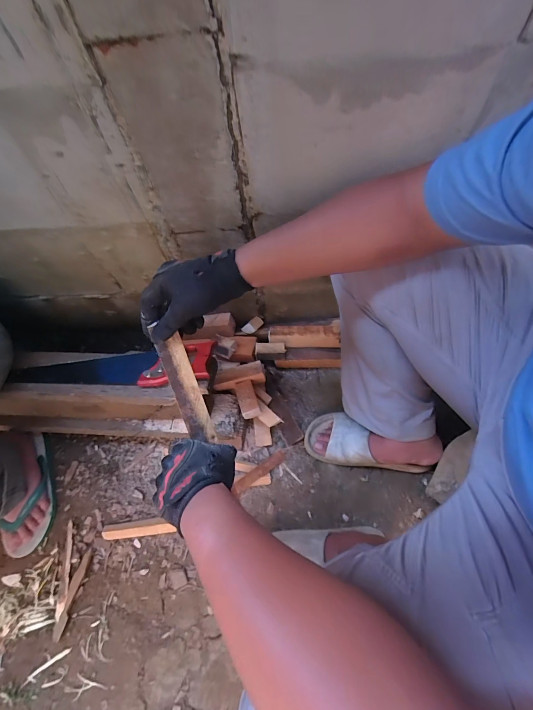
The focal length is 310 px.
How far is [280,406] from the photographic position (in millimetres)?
776

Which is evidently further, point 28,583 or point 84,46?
point 28,583

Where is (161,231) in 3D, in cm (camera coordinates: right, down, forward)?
(-18.9, -22.2, 56.4)

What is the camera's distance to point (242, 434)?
2.423 ft

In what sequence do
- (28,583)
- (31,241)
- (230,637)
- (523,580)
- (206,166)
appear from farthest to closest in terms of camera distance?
(28,583) > (31,241) > (206,166) > (523,580) > (230,637)

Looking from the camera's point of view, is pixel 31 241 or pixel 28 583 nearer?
pixel 31 241

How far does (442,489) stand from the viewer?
0.610m

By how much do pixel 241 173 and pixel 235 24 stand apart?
0.535 ft

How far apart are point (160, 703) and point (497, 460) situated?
0.754 metres

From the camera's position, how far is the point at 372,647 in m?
0.191

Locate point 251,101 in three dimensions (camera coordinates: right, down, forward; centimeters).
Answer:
(-1.8, -30.5, 37.3)

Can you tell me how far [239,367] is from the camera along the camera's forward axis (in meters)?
0.755

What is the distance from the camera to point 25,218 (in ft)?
1.786

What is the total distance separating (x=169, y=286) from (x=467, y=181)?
13.32 inches

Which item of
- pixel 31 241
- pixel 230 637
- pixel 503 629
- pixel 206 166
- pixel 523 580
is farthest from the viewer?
pixel 31 241

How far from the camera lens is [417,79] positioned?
0.345 m

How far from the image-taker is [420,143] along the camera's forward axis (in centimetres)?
41.0

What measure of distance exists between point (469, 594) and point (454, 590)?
1.2 cm

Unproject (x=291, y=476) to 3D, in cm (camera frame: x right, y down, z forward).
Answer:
(5.9, 28.7, 73.9)

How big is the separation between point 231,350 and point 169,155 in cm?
43.6

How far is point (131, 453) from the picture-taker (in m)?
0.784

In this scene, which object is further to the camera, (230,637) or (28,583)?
(28,583)
